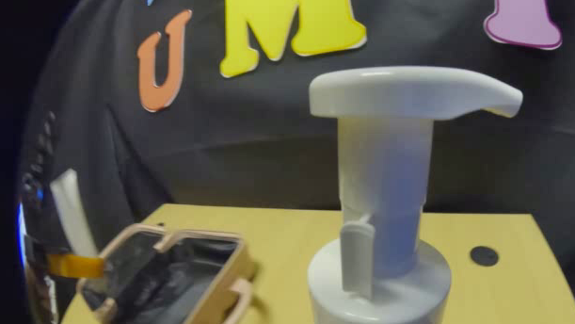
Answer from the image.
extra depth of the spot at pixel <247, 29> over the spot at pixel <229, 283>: 222 mm.
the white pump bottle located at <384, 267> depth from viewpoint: 74 mm.
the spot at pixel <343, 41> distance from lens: 579 mm.
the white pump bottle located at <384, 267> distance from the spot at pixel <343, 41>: 596 mm.
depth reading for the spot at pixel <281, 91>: 675 mm.
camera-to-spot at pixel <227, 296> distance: 427 mm.
